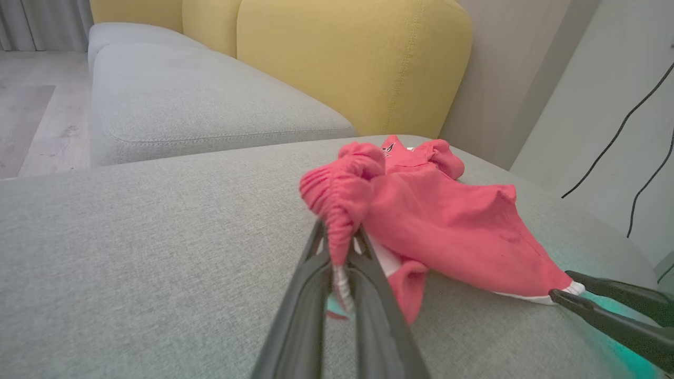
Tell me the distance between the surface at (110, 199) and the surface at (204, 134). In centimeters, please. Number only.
28.6
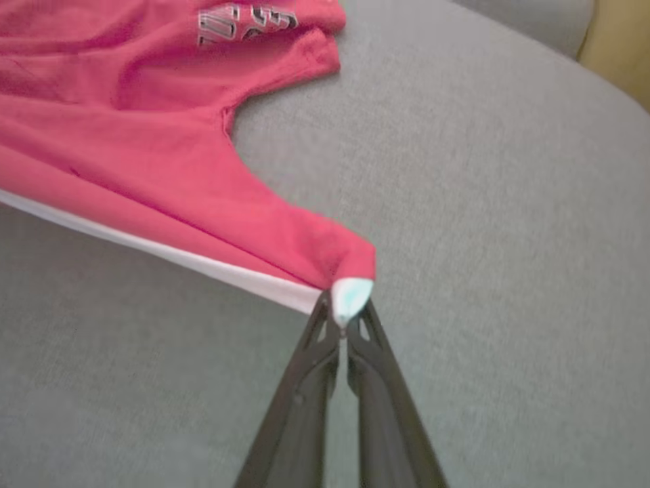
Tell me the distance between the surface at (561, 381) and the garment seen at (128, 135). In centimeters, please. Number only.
33.9
